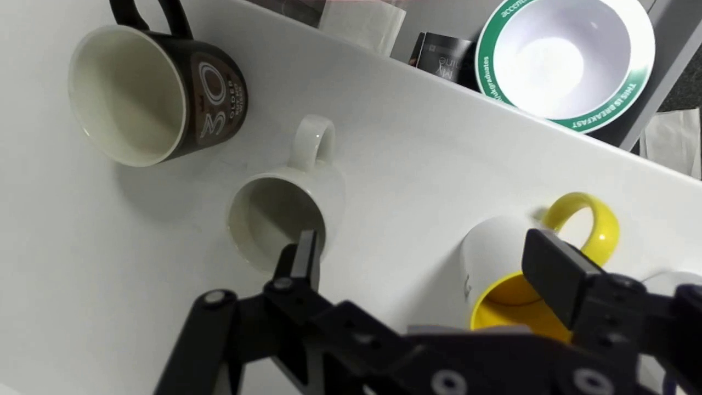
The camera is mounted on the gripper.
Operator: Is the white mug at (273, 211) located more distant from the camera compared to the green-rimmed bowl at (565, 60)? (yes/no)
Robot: No.
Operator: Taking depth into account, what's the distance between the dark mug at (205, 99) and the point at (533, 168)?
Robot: About 24.5cm.
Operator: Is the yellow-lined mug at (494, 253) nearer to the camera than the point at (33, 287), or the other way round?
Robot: The yellow-lined mug at (494, 253).
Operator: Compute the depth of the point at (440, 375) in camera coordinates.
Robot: About 7.1cm.
